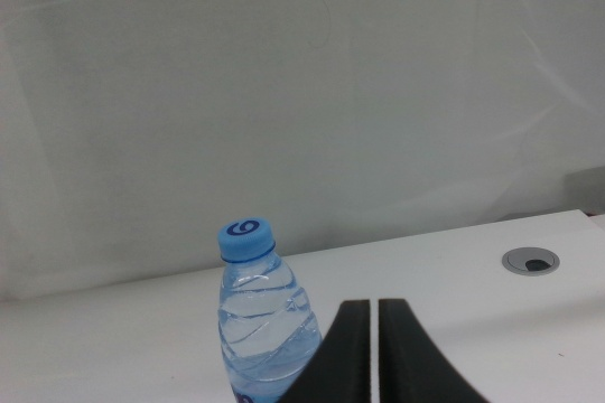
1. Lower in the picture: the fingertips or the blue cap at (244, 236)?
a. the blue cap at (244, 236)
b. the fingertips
b. the fingertips
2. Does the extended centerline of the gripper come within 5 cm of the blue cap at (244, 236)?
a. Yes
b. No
b. No
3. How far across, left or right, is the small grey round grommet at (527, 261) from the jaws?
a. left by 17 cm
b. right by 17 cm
b. right by 17 cm
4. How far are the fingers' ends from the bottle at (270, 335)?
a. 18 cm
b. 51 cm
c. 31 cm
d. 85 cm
a. 18 cm
